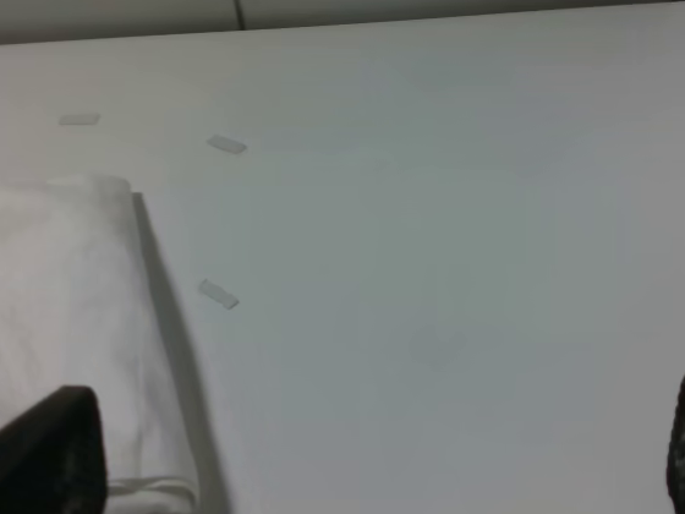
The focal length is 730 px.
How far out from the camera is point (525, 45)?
585mm

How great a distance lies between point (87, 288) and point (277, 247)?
0.373 feet

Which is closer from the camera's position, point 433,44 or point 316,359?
point 316,359

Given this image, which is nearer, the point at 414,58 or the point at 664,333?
the point at 664,333

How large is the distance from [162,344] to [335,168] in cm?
18.2

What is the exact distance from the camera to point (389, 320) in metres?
0.417

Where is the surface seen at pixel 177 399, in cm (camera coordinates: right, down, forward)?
(-8.1, 7.1, 36.9)

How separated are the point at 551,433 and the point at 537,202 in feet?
0.535

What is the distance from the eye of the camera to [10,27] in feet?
2.179

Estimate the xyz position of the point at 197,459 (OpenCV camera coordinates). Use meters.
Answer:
(-0.072, 0.100, 0.370)

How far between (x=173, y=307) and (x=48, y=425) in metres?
0.339

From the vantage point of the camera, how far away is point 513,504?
0.341 metres

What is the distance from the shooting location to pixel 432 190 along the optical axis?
48.5 centimetres

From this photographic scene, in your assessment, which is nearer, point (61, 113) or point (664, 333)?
point (664, 333)

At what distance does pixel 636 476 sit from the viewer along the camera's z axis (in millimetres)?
345

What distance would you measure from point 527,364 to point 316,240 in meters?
0.152

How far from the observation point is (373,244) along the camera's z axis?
45.7 cm

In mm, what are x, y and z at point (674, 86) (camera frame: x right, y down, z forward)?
(241, -124, 535)

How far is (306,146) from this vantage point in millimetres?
525

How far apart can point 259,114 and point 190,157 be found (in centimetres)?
6.5

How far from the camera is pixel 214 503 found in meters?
0.353
